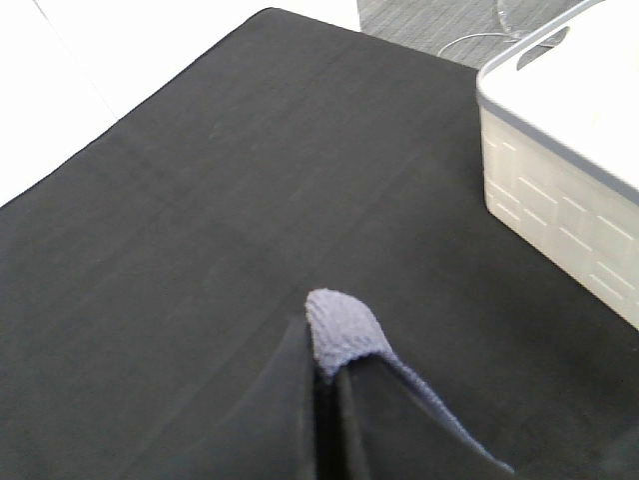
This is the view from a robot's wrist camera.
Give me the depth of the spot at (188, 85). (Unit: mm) 1038 millimeters
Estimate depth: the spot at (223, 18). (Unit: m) 1.109 meters
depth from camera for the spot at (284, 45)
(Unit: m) 1.046 meters
